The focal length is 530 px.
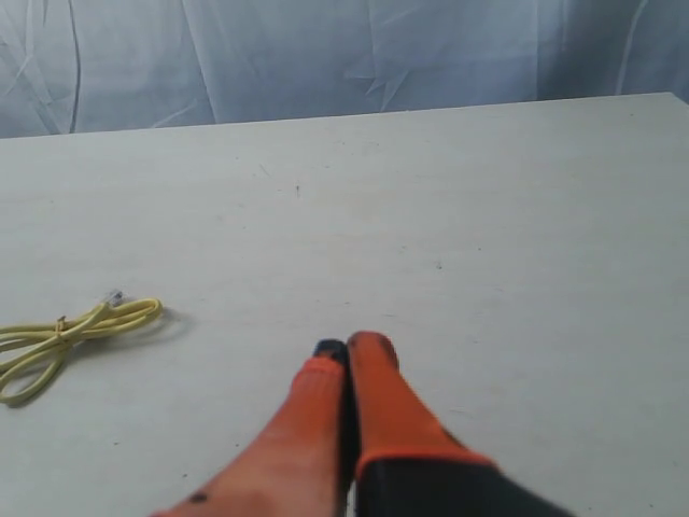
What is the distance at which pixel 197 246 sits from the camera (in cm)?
46.4

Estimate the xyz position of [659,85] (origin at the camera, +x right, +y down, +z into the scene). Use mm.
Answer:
(436, -208, 739)

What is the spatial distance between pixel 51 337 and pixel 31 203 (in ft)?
0.840

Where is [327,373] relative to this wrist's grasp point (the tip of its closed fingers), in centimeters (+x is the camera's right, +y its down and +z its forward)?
(-0.4, -0.8, -2.2)

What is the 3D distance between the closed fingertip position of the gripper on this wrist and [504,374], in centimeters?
22.9

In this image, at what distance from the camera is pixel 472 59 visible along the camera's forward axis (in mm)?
728

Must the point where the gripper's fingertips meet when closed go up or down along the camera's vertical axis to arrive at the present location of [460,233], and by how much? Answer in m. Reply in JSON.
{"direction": "up", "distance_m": 0.037}

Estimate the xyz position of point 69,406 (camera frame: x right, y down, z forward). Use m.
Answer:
(-0.170, 0.105, 0.333)

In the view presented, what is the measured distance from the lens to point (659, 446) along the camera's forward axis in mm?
276

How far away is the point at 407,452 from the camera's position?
2.86 inches

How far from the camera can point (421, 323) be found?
1.187 ft

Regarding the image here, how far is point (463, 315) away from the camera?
36.5 cm

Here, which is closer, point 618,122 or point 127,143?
point 618,122

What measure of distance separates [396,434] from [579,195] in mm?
448

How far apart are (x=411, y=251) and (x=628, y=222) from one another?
0.580 feet

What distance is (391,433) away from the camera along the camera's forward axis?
0.255 ft

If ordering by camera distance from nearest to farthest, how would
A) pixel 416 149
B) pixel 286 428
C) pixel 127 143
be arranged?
pixel 286 428
pixel 416 149
pixel 127 143

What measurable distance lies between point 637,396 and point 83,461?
1.027 feet

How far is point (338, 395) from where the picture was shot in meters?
0.091

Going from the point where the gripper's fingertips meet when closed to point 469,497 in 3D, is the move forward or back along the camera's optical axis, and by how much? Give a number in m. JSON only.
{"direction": "back", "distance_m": 0.059}

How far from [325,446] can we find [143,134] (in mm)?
678

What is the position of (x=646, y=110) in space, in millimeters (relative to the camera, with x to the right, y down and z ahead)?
(340, -142, 600)

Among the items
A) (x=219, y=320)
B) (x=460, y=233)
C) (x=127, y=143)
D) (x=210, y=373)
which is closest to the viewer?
(x=210, y=373)

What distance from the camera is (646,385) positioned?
1.005ft

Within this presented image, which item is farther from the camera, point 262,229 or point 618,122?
point 618,122

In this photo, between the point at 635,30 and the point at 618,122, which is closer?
the point at 618,122

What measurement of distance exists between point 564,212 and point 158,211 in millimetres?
373
